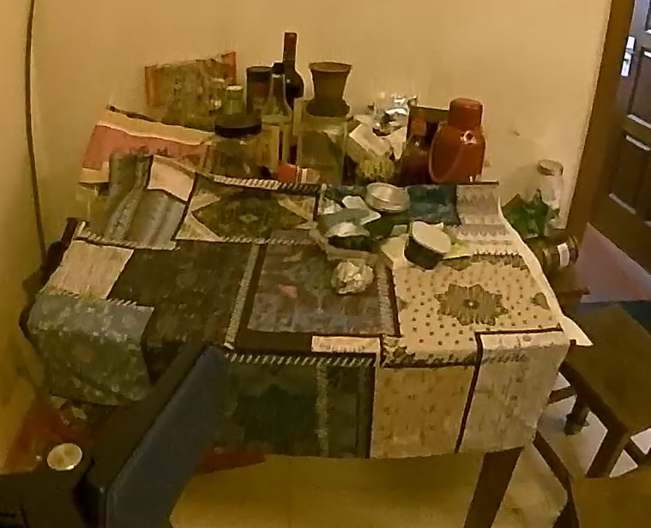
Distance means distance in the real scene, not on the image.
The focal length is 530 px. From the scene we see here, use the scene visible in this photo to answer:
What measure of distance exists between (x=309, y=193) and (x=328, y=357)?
407 millimetres

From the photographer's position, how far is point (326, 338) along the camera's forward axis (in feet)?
2.132

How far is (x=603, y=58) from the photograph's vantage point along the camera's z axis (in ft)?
3.593

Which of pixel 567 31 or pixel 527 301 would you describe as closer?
pixel 527 301

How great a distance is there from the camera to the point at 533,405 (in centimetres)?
68.2

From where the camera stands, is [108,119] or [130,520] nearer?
[130,520]

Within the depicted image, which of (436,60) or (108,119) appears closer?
(108,119)

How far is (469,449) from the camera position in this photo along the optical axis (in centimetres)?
73.6

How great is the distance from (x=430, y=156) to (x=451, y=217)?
127 millimetres

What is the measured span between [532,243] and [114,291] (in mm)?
902

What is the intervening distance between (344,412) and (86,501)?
2.054 feet

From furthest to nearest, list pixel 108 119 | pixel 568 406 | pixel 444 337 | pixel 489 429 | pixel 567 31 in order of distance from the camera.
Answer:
pixel 568 406 → pixel 567 31 → pixel 108 119 → pixel 489 429 → pixel 444 337

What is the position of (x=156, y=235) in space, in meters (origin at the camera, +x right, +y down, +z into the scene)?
(-0.279, -0.040, 0.837)

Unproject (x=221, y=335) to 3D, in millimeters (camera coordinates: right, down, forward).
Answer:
(-132, 90, 651)

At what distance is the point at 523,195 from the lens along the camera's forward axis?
4.265 feet

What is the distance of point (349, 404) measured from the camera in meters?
0.673

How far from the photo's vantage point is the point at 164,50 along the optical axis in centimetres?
114.4

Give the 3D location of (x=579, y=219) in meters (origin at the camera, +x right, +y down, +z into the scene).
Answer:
(0.697, -0.114, 1.334)

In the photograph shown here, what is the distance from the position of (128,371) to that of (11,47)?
36.02 inches

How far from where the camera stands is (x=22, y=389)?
125.5 cm

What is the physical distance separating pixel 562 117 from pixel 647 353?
62.5cm

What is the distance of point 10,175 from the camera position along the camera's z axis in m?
1.165

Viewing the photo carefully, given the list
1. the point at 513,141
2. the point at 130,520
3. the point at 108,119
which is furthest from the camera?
the point at 513,141
